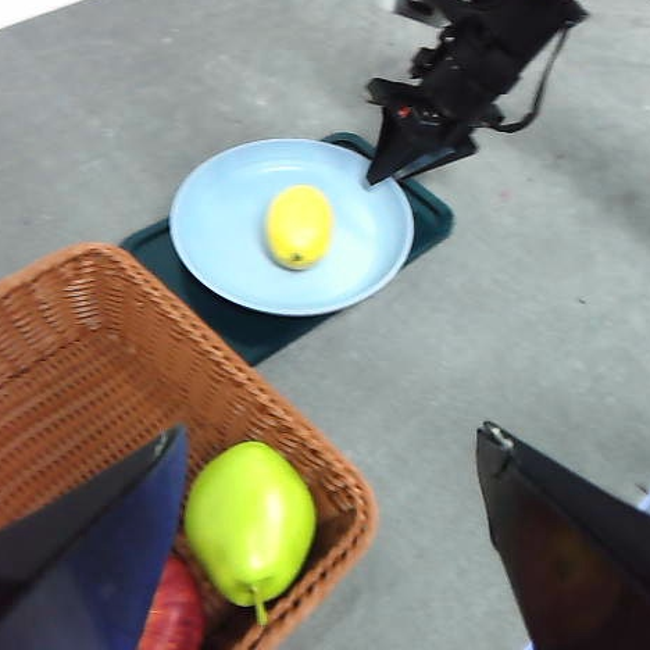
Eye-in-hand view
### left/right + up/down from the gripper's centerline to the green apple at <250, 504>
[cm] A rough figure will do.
Left by 4cm and down by 14cm.

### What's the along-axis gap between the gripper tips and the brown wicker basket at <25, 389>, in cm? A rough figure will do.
28cm.

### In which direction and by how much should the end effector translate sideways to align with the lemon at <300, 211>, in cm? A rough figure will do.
Left by 3cm.

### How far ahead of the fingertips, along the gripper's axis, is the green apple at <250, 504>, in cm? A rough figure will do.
16cm.

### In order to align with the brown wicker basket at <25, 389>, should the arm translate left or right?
Left.

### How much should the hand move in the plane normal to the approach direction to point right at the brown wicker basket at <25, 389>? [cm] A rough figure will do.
Left by 22cm and down by 13cm.

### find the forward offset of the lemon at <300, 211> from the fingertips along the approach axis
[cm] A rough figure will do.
38cm.

